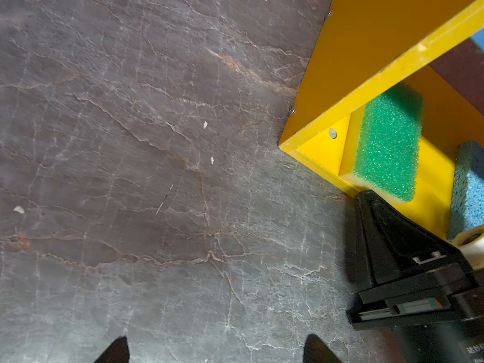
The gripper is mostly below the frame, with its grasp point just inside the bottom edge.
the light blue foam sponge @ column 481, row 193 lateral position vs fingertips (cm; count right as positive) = 29.8
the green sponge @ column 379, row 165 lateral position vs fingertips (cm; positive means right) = 14.7
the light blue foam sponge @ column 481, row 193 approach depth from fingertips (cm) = 18.7
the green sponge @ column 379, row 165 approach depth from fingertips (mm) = 149
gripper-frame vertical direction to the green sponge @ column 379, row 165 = up
